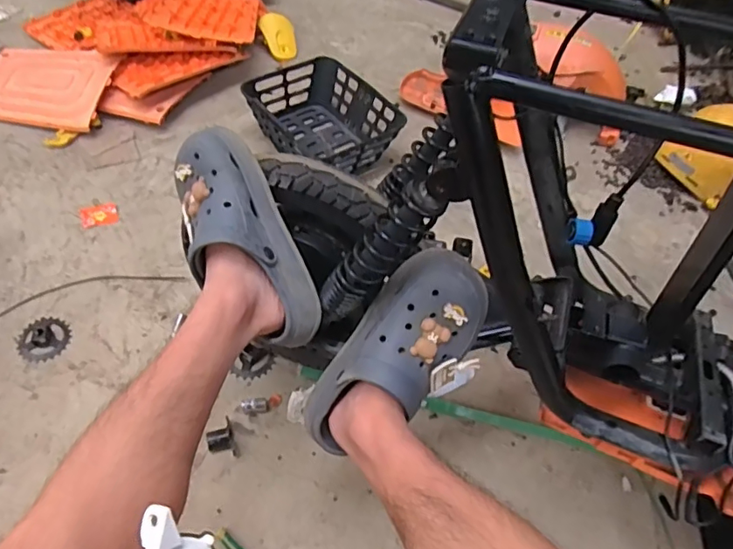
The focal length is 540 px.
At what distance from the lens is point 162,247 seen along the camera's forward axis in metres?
1.028

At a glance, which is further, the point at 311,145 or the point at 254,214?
the point at 311,145

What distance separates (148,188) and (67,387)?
46.3 cm

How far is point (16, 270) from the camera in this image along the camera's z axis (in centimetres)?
94.6

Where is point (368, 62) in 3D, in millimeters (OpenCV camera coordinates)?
(2, -613, 1556)

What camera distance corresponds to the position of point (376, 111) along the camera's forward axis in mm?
1266

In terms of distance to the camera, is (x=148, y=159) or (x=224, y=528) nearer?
(x=224, y=528)

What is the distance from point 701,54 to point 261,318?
1.711 meters

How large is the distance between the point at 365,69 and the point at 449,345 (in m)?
1.167

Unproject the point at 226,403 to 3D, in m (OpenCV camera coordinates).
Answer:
(-0.227, 0.210, 0.849)

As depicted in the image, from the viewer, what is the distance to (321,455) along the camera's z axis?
32.08 inches

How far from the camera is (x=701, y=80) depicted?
170.0 cm

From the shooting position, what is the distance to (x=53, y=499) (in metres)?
0.370

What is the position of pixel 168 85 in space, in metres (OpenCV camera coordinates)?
(-0.473, -0.450, 1.235)

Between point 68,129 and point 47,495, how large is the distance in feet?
3.408

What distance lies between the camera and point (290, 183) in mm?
626

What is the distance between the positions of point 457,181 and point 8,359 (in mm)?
801

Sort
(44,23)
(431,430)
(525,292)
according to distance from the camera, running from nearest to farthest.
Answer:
(525,292) < (431,430) < (44,23)

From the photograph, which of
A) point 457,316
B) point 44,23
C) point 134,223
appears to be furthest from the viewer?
point 44,23

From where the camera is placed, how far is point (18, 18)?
1.460 meters

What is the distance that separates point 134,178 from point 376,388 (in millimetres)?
823

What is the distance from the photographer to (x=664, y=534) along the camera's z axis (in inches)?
32.47
